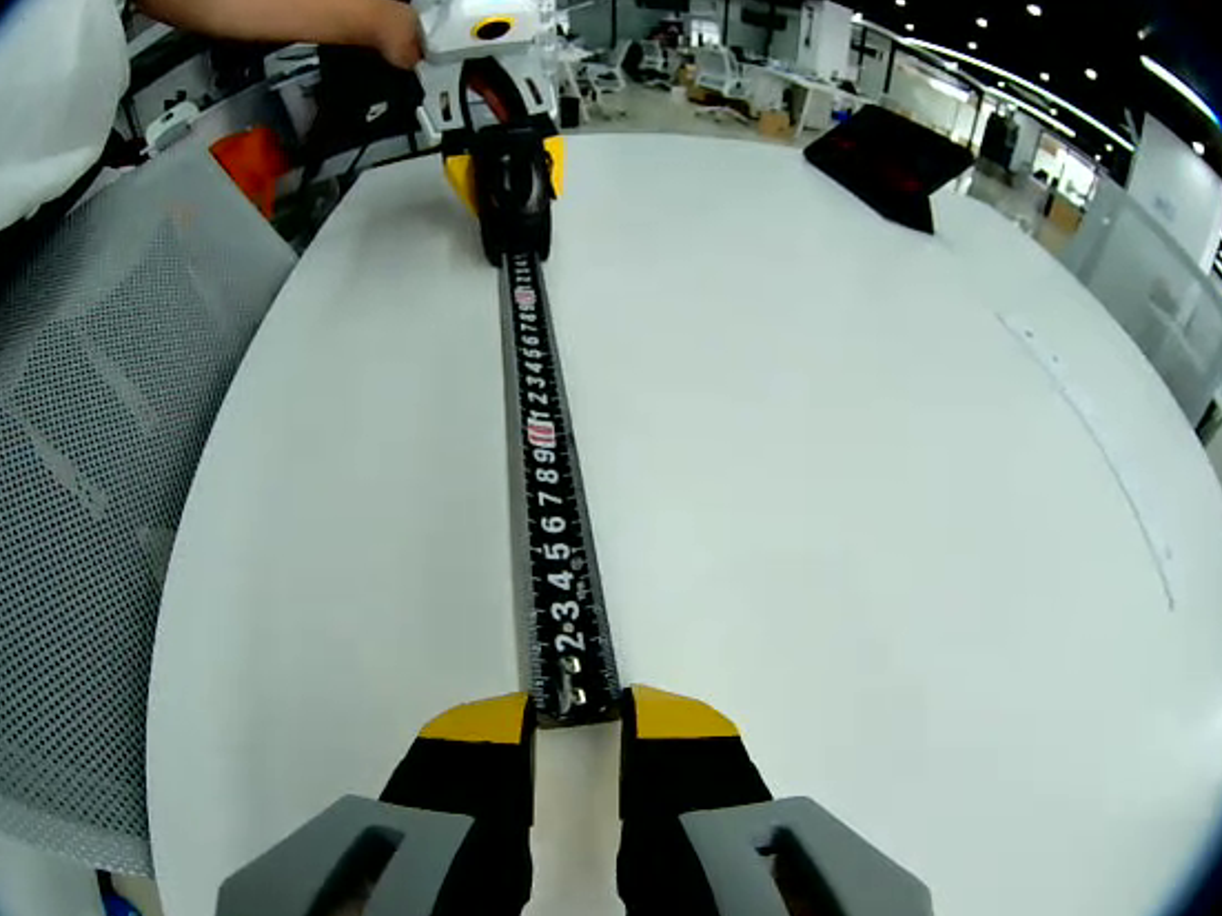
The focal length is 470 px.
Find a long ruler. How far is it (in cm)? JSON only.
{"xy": [575, 686], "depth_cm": 10.9}
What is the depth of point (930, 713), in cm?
11.2
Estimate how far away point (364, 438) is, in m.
0.19
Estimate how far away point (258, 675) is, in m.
0.12
